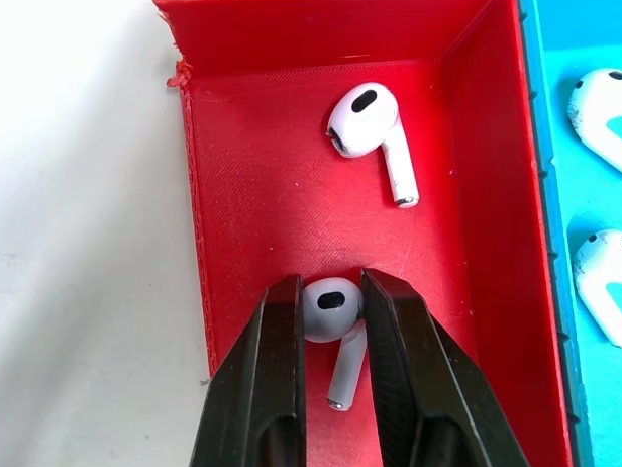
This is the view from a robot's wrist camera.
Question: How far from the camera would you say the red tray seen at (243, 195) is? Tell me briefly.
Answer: Close to 11.5 centimetres.

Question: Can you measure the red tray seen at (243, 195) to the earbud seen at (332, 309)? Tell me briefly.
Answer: roughly 4.2 centimetres

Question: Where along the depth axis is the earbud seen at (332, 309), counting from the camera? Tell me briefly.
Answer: Looks like 9.9 centimetres.

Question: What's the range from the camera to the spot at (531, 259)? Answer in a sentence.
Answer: The spot at (531, 259) sits about 9.3 centimetres away.

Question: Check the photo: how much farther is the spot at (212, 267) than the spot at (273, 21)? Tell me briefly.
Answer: by 2.5 centimetres

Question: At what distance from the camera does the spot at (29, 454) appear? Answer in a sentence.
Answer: The camera is 11.3 centimetres from the spot at (29, 454).

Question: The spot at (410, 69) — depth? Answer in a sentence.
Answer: I'd say 12.0 centimetres.

